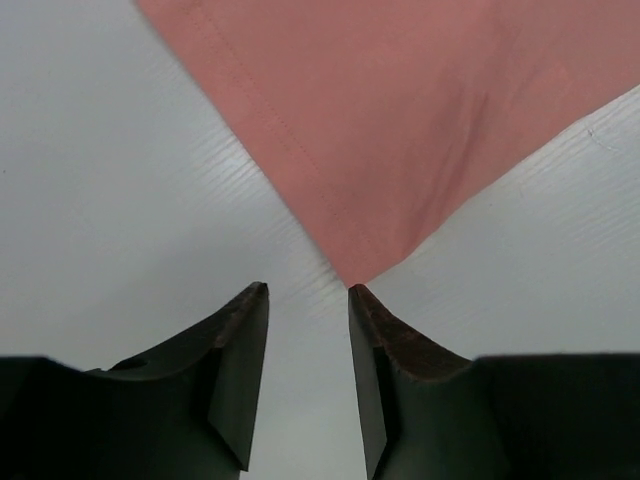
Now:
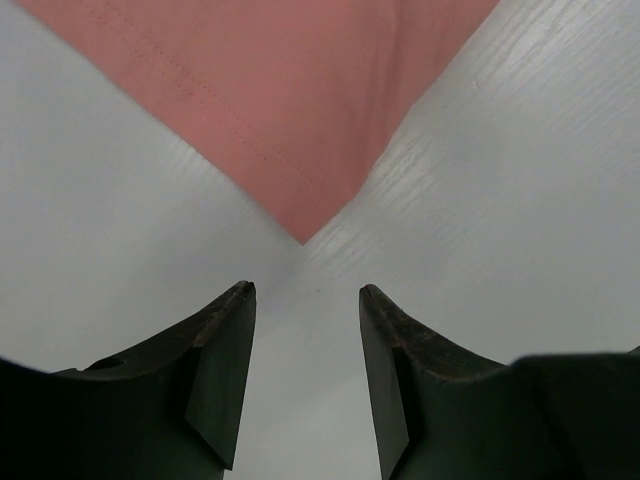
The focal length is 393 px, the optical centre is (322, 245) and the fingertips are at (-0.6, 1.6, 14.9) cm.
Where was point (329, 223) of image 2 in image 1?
[375, 278]
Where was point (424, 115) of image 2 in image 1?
[475, 208]
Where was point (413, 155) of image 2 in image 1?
[459, 238]
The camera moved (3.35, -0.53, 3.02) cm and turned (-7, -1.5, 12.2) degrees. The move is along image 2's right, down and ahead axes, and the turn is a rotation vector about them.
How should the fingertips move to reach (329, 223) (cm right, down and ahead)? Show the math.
In image 1: (375, 278)
Lens distortion: small
Corrected for the turn = (375, 278) rotated by (7, 1.5, -12.2) degrees = (386, 217)
Parallax in x = 386 - 329 = 57 px
Pixels from centre = 386 - 322 = 64 px
Depth = (focal length · move right - pixels from centre · move ahead) / parallax = (393 · 3.35 - 64 · 3.02) / 57 = (1316.55 - 193.28) / 57 = 1123.27 / 57 = 19.7 cm
Right of the camera = (x - centre x) · depth / focal length = (329 - 322) · 19.7 / 393 = 0.4 cm
Down from the camera = (y - centre y) · depth / focal length = (223 - 245) · 19.7 / 393 = -1.1 cm
From the fingertips = (right, down, depth) - fingertips = (0.4, -1.1, 19.7) - (-0.6, 1.6, 14.9) = (1.0, -2.7, 4.8) cm
Is that point where the fingertips would close? no
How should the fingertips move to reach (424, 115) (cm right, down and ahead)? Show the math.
In image 1: (475, 208)
Lens distortion: small
Corrected for the turn = (475, 208) rotated by (7, 1.5, -12.2) degrees = (474, 124)
Parallax in x = 474 - 424 = 50 px
Pixels from centre = 474 - 322 = 152 px
Depth = (focal length · move right - pixels from centre · move ahead) / parallax = (393 · 3.35 - 152 · 3.02) / 50 = (1316.55 - 459.04) / 50 = 857.51 / 50 = 17.2 cm
Right of the camera = (x - centre x) · depth / focal length = (424 - 322) · 17.2 / 393 = 4.5 cm
Down from the camera = (y - centre y) · depth / focal length = (115 - 245) · 17.2 / 393 = -5.7 cm
From the fingertips = (right, down, depth) - fingertips = (4.5, -5.7, 17.2) - (-0.6, 1.6, 14.9) = (5.1, -7.3, 2.3) cm
Is that point where the fingertips would close? no
